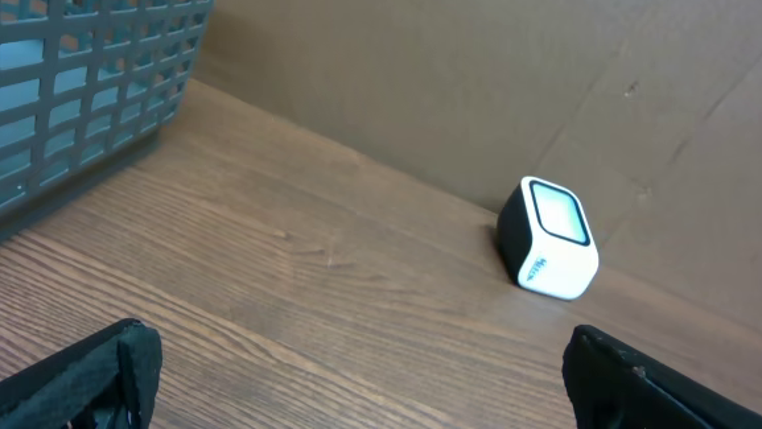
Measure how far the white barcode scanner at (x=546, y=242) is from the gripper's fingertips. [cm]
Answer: 42.2 cm
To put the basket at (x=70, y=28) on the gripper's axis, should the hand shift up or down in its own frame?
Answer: up
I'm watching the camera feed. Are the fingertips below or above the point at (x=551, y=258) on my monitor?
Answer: below
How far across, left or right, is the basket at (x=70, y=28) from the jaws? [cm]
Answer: left by 15.5 cm
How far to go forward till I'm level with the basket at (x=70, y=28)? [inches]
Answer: 6.9 in
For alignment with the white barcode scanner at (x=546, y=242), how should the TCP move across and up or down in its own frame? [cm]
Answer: right by 20.4 cm / down by 18.0 cm
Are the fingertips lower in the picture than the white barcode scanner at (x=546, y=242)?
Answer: yes
